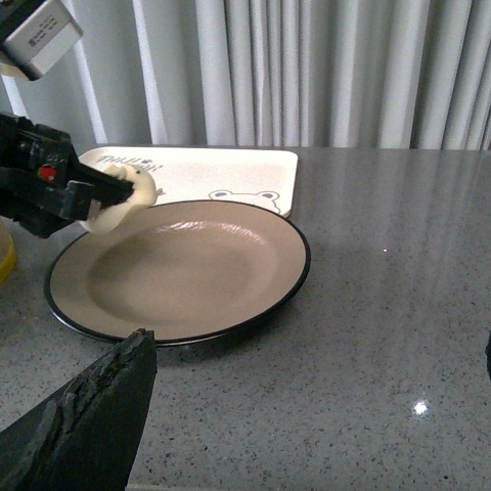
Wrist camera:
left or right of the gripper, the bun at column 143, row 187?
The bun at column 143, row 187? left.
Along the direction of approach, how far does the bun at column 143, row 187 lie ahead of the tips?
10.1 in along the approach axis.
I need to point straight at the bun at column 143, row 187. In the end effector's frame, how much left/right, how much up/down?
It's 5.0 in left and 2.3 in down in the gripper's frame.
